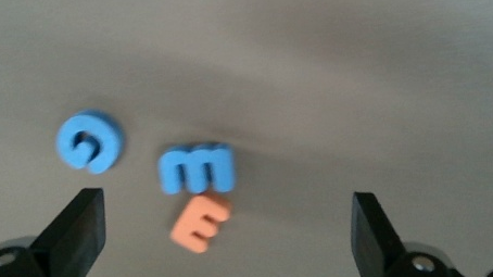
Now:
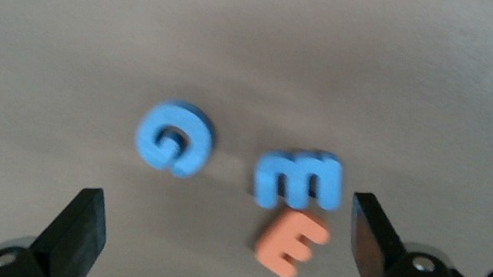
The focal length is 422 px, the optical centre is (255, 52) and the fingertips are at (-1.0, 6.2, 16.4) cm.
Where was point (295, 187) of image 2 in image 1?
[194, 175]
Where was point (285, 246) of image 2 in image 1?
[193, 225]
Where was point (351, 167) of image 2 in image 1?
[243, 154]
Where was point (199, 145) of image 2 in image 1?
[110, 145]
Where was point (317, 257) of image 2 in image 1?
[223, 233]
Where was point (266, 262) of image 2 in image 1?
[180, 240]
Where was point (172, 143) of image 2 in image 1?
[87, 146]
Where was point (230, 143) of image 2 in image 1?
[137, 142]
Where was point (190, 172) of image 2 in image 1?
[105, 169]
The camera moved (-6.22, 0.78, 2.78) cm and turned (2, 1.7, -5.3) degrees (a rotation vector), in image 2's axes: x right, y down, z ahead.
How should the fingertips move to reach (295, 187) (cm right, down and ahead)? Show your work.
Match in image 1: (194, 175)
Lens distortion: small
Corrected for the turn = (194, 175) rotated by (-2, -1.7, 5.3) degrees = (168, 185)
Disparity in x = 168 - 295 = -127 px
Pixels from centre = 168 - 255 = -87 px
Depth = (focal length × move right - pixels from centre × move ahead) / disparity = (422 × (-6.22) - (-87) × 2.78) / (-127) = (-2624.84 - (-241.86)) / (-127) = -2382.98 / (-127) = 18.8 cm
Right of the camera = (x - centre x) × depth / focal length = (295 - 255) × 18.8 / 422 = 1.8 cm
Down from the camera = (y - centre y) × depth / focal length = (187 - 52) × 18.8 / 422 = 6.0 cm
Offset = (right, down, depth) - fingertips = (1.8, 6.0, 18.8) - (-1.0, 6.2, 16.4) = (2.8, -0.2, 2.4) cm
Between the fingers? no
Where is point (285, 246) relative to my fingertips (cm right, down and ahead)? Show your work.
Match in image 1: (193, 225)
Lens distortion: small
Corrected for the turn = (193, 225) rotated by (-2, -1.7, 5.3) degrees = (162, 236)
Disparity in x = 162 - 285 = -123 px
Pixels from centre = 162 - 255 = -93 px
Depth = (focal length × move right - pixels from centre × move ahead) / disparity = (422 × (-6.22) - (-93) × 2.78) / (-123) = (-2624.84 - (-258.54)) / (-123) = -2366.3 / (-123) = 19.2 cm
Right of the camera = (x - centre x) × depth / focal length = (285 - 255) × 19.2 / 422 = 1.4 cm
Down from the camera = (y - centre y) × depth / focal length = (246 - 52) × 19.2 / 422 = 8.8 cm
Offset = (right, down, depth) - fingertips = (1.4, 8.8, 19.2) - (-1.0, 6.2, 16.4) = (2.4, 2.6, 2.8) cm
Between the fingers? no
